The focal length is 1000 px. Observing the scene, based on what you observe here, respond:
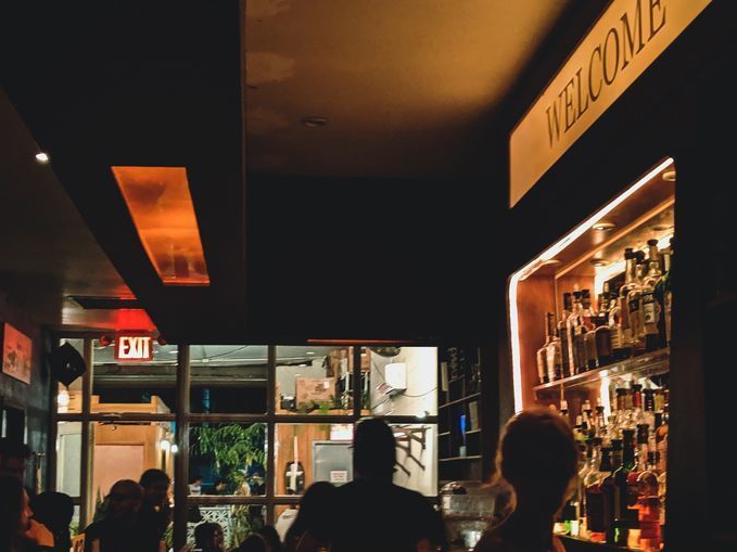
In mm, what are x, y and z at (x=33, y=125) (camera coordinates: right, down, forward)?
(-845, -377, 2553)

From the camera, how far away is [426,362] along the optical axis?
1034 cm

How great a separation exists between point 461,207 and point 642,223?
239cm

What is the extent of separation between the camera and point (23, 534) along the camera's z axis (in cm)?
383

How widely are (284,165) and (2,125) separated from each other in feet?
5.18

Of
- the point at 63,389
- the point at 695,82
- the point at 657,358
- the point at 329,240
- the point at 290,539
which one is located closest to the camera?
the point at 695,82

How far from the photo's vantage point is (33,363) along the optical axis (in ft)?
32.9

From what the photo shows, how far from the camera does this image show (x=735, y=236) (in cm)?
271

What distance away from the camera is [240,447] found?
1053 centimetres

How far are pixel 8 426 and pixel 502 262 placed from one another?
5.97 metres

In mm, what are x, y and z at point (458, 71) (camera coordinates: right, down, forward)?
(384, -873, 4435)

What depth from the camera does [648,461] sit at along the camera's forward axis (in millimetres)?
3652

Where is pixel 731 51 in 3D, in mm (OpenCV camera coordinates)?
(885, -544, 2550)

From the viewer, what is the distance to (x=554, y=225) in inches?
162

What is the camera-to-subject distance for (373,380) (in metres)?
10.9

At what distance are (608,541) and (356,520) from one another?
3.10 ft

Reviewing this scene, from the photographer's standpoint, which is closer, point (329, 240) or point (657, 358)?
point (657, 358)

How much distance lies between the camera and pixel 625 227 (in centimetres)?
384

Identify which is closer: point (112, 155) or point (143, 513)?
point (112, 155)

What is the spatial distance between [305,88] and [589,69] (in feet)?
4.74

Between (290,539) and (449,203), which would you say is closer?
(290,539)

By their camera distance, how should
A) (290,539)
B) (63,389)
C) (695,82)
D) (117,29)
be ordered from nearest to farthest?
(117,29) < (695,82) < (290,539) < (63,389)

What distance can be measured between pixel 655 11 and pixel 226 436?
817 cm
